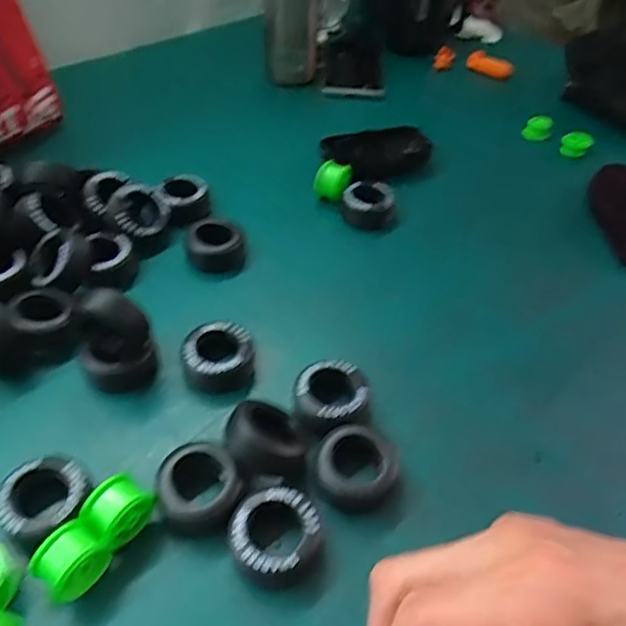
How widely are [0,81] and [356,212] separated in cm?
34.7

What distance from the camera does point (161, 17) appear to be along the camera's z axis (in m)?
0.744

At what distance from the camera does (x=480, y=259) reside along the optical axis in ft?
1.746

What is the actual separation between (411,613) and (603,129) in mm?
624

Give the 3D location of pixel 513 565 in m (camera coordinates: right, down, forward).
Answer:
(0.070, 0.087, 0.199)

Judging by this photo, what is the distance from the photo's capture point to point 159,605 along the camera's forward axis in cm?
30.7

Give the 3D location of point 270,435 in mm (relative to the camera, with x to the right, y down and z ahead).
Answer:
(-25, 71, 335)

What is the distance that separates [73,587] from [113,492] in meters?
0.048

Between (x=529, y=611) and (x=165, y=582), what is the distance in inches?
7.81

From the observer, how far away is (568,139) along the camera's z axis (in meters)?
0.600

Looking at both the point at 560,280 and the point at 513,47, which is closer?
the point at 560,280

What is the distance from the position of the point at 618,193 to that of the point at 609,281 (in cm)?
9.2

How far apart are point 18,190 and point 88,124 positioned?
1.500 ft

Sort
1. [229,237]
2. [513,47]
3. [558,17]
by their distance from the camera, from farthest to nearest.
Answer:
[558,17]
[513,47]
[229,237]

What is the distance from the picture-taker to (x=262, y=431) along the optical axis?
0.332 m

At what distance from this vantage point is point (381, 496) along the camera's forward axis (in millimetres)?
334

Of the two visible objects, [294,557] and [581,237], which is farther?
[581,237]

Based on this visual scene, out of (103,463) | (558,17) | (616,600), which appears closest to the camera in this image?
(616,600)

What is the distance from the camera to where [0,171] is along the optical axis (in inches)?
18.60

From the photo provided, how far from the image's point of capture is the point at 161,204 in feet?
1.592

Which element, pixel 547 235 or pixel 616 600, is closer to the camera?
pixel 616 600

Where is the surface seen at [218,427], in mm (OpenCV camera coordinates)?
(-61, 74, 373)

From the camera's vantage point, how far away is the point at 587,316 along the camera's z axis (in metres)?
0.501
